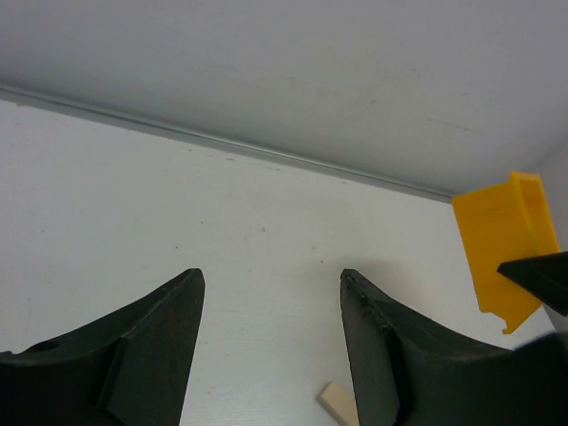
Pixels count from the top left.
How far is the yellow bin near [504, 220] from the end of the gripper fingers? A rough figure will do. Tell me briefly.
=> About 363 mm straight-line.
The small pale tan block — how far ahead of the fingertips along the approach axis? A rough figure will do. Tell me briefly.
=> Close to 53 mm.
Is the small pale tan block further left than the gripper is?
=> no
